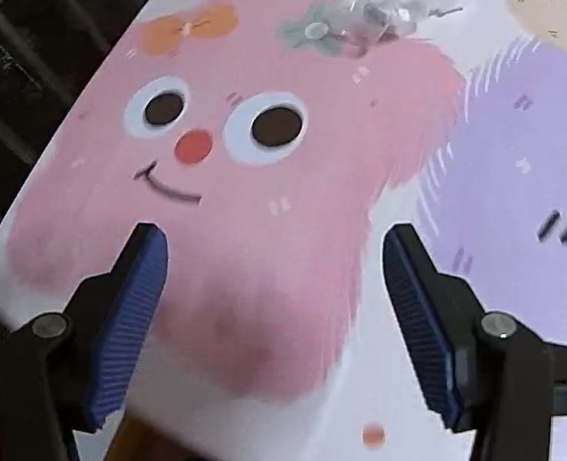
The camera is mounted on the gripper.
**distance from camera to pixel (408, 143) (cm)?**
Relative to the camera, pixel (408, 143) sits at a depth of 32.3 cm.

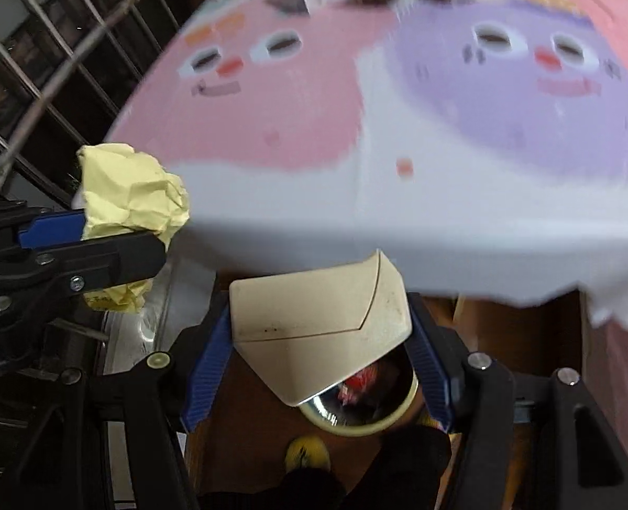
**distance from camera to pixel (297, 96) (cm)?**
Relative to the camera, pixel (297, 96) sits at a depth of 27.6 cm.

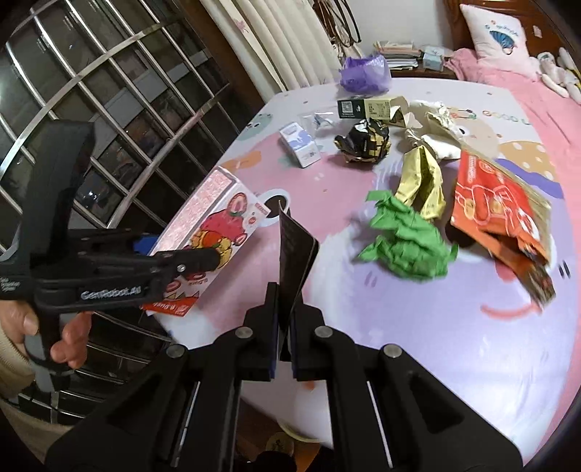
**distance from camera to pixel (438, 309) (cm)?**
Relative to the camera, pixel (438, 309) sits at a depth of 15.4 cm.

